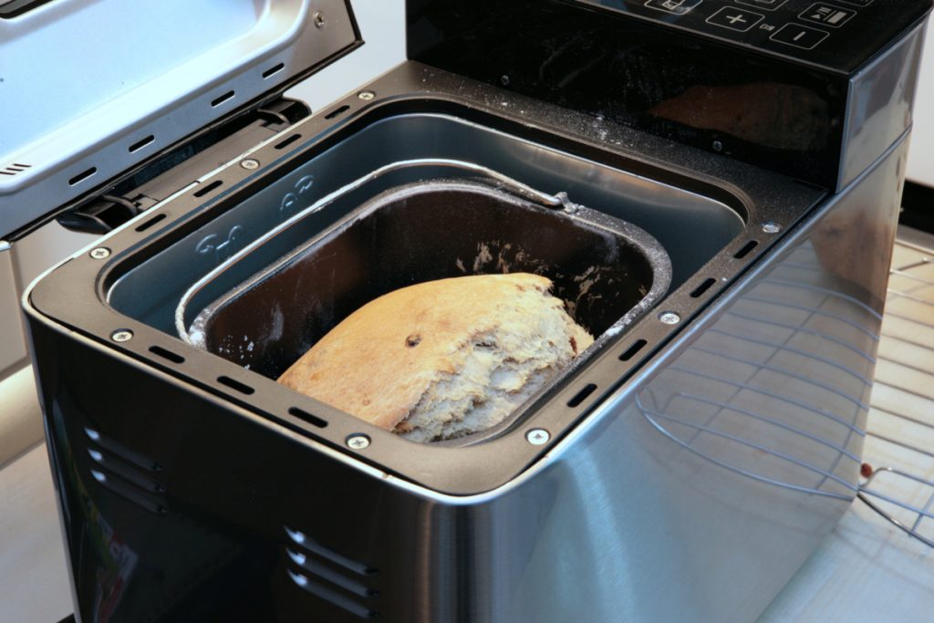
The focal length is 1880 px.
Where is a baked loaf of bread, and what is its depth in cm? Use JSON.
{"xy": [443, 354], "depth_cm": 75.7}
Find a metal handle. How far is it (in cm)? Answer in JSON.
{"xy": [337, 194], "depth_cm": 84.3}
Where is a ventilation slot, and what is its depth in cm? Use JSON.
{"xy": [326, 553], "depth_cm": 70.1}
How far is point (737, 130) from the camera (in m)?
0.825
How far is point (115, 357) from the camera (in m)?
0.721
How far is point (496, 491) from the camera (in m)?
0.661
